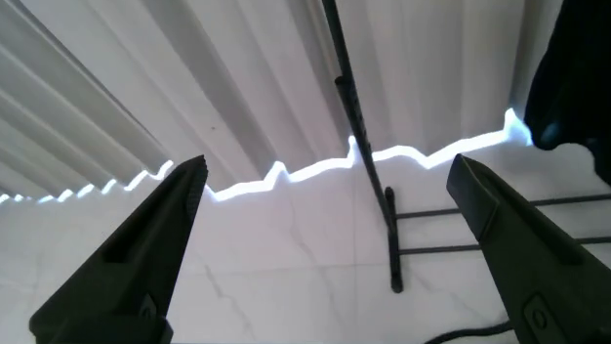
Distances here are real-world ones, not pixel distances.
* **the point at (304, 325)–the point at (505, 149) distance:** 982 mm
* **point-to-point distance the point at (296, 171)–the point at (212, 231):** 458 mm
* **closest between the point at (517, 72) and the point at (505, 149):** The point at (517, 72)
